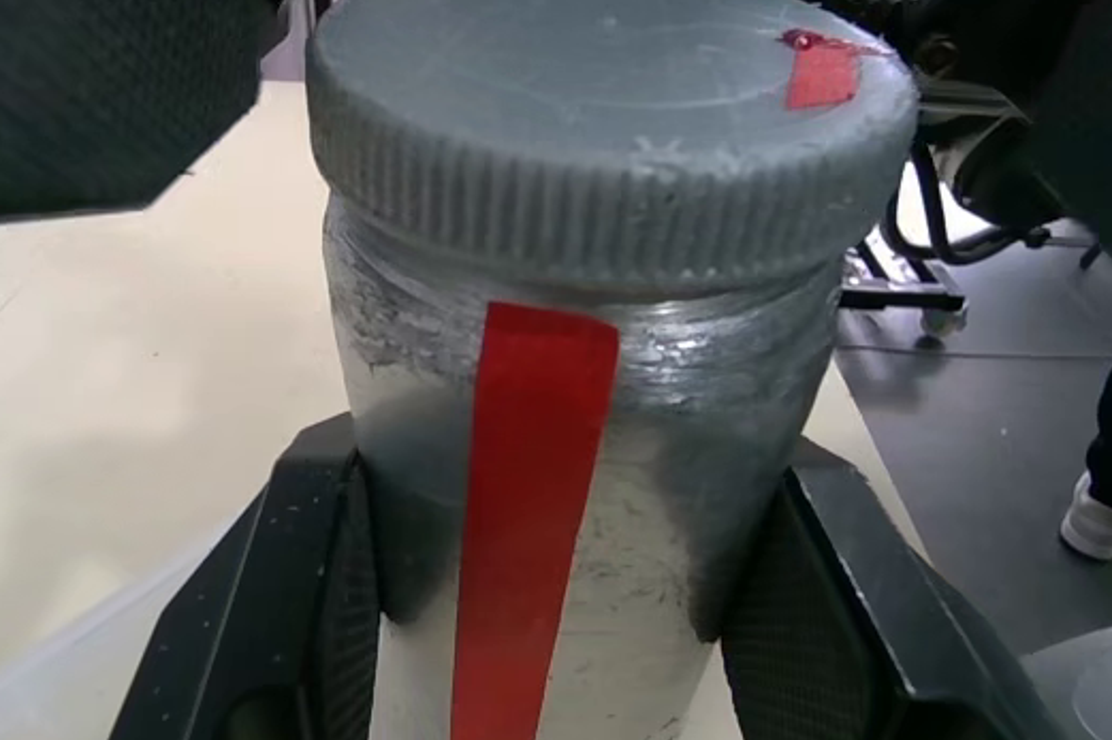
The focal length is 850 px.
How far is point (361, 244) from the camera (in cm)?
6.4
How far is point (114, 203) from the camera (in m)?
0.063
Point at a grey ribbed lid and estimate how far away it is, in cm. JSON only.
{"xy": [566, 122], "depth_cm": 5.6}
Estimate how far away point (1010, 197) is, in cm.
28.6
